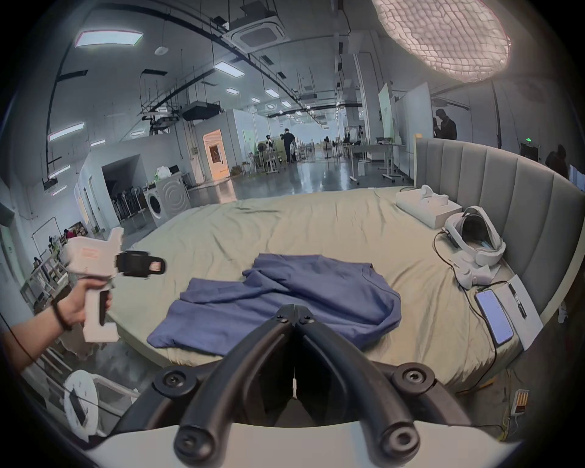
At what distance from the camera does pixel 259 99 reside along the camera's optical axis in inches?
235.47

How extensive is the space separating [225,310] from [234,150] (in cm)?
761.5

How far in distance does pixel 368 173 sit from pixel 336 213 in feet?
11.883

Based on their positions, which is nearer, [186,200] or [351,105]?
[186,200]

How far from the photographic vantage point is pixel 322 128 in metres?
6.280

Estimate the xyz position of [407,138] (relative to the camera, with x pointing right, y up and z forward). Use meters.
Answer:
(2.354, 1.964, 2.687)

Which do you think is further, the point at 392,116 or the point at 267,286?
the point at 392,116

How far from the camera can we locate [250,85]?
544.1cm

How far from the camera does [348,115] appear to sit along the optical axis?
5817 millimetres

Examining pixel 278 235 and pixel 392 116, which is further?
pixel 392 116

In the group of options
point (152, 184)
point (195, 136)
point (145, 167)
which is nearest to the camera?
point (152, 184)

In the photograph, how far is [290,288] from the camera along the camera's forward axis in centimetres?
41.3

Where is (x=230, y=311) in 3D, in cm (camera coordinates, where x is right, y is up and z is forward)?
(-15.1, -18.9, 38.0)

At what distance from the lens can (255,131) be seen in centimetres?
667.0

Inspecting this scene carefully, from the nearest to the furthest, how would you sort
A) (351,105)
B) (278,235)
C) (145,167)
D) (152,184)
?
(278,235)
(152,184)
(145,167)
(351,105)

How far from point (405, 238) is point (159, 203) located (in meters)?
3.132

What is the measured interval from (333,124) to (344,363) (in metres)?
7.810

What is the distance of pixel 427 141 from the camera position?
0.725m

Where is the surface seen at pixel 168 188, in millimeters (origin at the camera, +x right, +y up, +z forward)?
(-2024, 750, 2318)

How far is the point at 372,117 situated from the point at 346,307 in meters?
6.259

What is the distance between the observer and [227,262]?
571 mm

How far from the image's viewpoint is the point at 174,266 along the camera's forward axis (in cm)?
59.3

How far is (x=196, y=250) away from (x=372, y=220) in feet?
2.523
